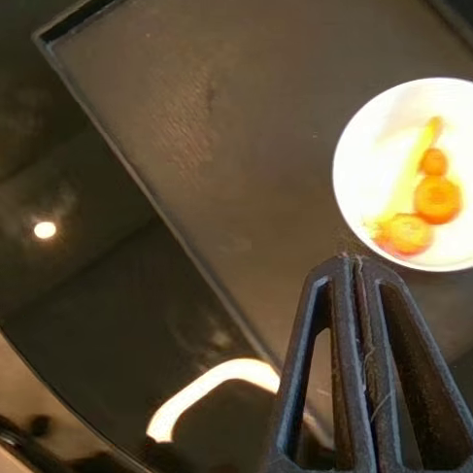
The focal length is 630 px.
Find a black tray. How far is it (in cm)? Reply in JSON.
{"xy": [225, 54], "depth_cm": 45.8}
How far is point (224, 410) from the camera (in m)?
0.408
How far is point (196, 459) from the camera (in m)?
0.402
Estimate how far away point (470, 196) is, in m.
0.415
